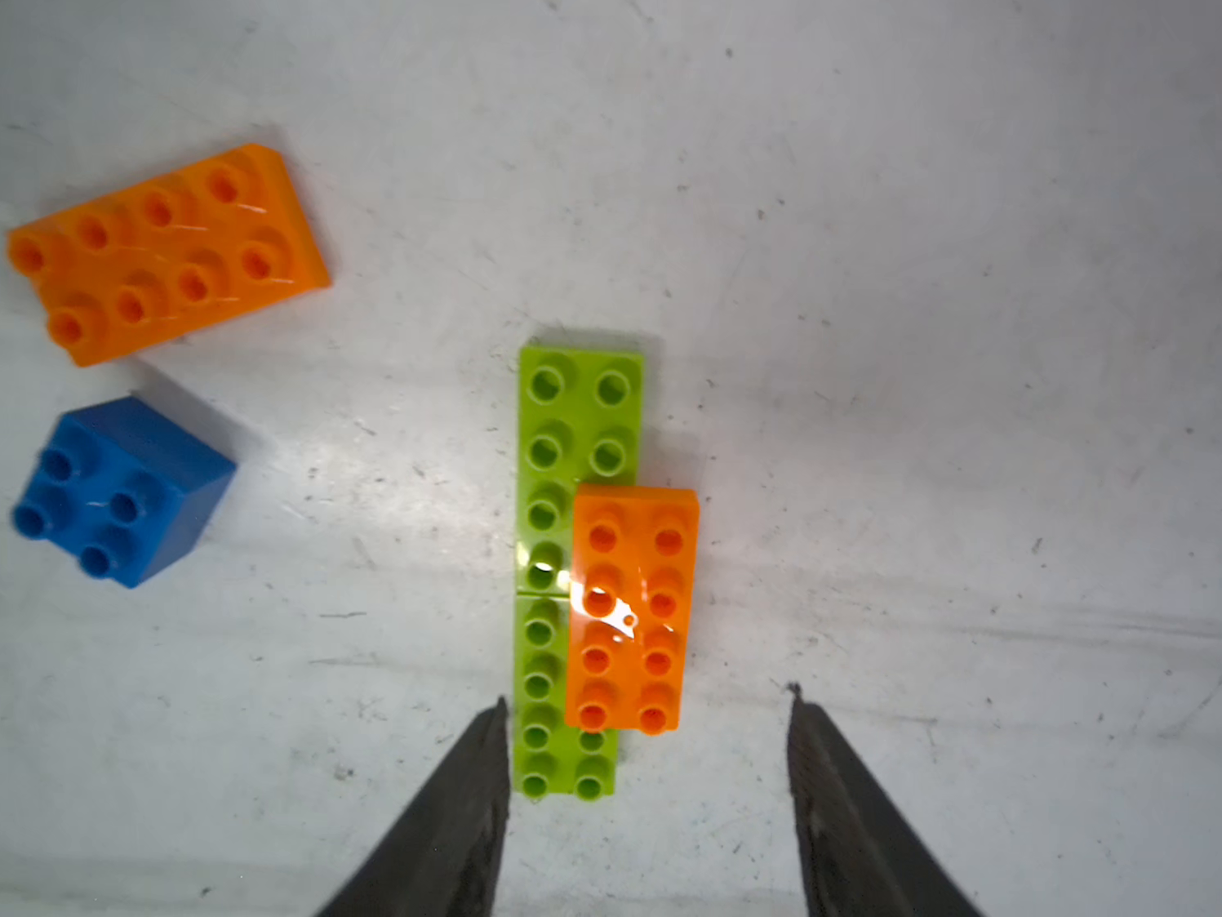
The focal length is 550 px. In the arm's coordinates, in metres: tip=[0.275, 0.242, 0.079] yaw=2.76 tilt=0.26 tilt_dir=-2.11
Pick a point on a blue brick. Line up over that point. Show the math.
Blue brick: pixel (125, 486)
Spot straight below the gripper: (649, 606)
Gap right in the image ≈ -0.122 m
Gap up in the image ≈ 0.030 m
Image right, in the arm's axes = (cos(yaw), sin(yaw)) = (cos(2.76), sin(2.76)) = (-0.928, 0.372)
Image up, in the arm's axes = (-sin(yaw), cos(yaw)) = (-0.372, -0.928)
Move = gap right · image right + gap up · image up = -0.122 · (-0.928, 0.372) + 0.030 · (-0.372, -0.928) = (0.102, -0.073) m
Target = tip + move = (0.275, 0.242) + (0.102, -0.073) = (0.377, 0.169) m
Distance to move = √(0.102² + (-0.073)²) = 0.125 m
Lined up already (within 0.02 m)? 0.125 ≥ 0.02, so no
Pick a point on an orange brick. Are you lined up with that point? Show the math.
Orange brick: pixel (174, 255)
Spot straight below the gripper: (649, 606)
Gap right in the image ≈ -0.110 m
Gap up in the image ≈ 0.079 m
Image right, in the arm's axes = (cos(yaw), sin(yaw)) = (cos(2.76), sin(2.76)) = (-0.928, 0.372)
Image up, in the arm's axes = (-sin(yaw), cos(yaw)) = (-0.372, -0.928)
Move = gap right · image right + gap up · image up = -0.110 · (-0.928, 0.372) + 0.079 · (-0.372, -0.928) = (0.073, -0.114) m
Target = tip + move = (0.275, 0.242) + (0.073, -0.114) = (0.348, 0.128) m
Distance to move = √(0.073² + (-0.114)²) = 0.135 m
Lined up (within 0.02 m)? 0.135 ≥ 0.02, so no
